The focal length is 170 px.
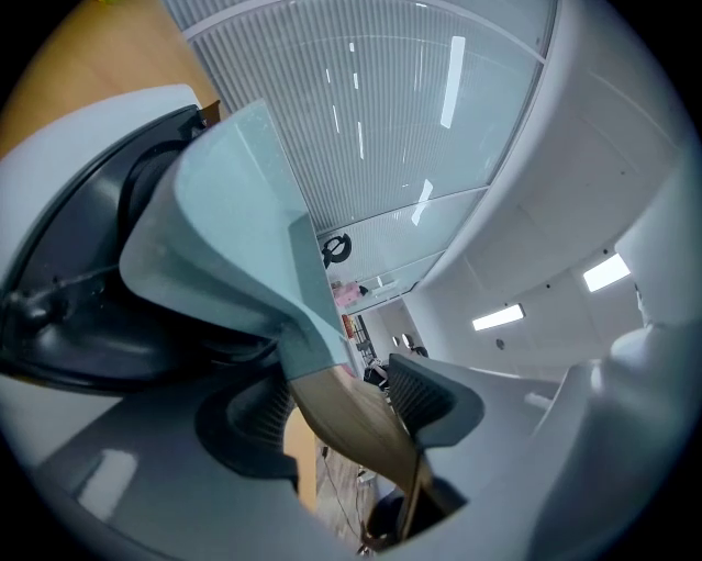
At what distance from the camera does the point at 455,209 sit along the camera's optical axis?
50.31 inches

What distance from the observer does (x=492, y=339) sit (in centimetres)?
241.7

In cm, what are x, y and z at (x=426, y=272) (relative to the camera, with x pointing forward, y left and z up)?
(274.5, -132.2, 13.3)

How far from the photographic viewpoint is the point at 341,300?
1641mm

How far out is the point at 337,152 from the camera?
60.3cm

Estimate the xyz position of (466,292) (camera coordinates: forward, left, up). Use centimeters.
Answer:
(273.1, -214.7, -22.8)

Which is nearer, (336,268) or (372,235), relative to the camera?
(372,235)

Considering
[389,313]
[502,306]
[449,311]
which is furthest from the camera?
[389,313]

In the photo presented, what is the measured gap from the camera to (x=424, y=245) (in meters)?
1.724

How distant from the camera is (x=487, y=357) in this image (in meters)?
2.585

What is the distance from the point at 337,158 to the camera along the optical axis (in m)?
0.632

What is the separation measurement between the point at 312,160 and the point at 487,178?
4.555ft

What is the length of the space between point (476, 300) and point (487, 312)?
0.951ft

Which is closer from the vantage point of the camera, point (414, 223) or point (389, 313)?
point (414, 223)

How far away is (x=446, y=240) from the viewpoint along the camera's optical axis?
1.824 metres

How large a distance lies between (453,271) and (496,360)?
196.3 cm

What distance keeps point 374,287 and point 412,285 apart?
1202mm
